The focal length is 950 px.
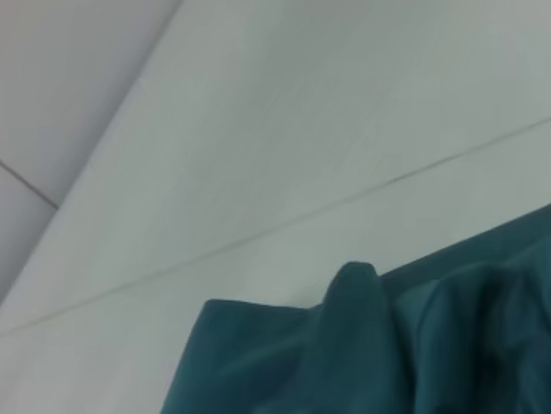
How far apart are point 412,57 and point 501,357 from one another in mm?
331

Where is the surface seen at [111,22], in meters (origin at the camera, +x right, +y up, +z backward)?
(-0.198, 0.221, -1.177)

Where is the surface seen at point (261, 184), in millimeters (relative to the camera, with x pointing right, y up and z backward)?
(-10, 16, -685)

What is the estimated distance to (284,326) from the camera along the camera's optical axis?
19.33 inches

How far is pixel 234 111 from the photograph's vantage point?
2.713 ft

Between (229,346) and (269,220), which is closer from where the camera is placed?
(229,346)

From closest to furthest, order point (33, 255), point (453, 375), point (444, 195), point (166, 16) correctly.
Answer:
point (453, 375) → point (444, 195) → point (33, 255) → point (166, 16)

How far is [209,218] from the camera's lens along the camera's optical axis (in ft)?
2.334

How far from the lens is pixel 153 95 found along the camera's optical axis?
1067 millimetres

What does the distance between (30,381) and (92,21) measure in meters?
0.533

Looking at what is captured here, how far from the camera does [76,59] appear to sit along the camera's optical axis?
1.139 m

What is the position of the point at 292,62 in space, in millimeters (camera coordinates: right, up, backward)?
(14, 119, -798)

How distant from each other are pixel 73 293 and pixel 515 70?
46.1 cm

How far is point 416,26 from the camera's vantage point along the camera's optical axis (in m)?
0.663

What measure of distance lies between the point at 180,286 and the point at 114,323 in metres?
0.078

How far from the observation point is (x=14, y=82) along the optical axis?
3.567 ft

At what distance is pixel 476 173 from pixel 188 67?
595 mm

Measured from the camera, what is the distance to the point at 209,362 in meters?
0.491

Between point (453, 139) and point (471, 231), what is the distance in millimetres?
85

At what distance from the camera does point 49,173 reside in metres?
1.090

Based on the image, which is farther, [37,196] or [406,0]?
[37,196]

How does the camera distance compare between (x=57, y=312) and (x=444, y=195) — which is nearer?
(x=444, y=195)

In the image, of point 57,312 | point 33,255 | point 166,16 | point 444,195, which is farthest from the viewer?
point 166,16
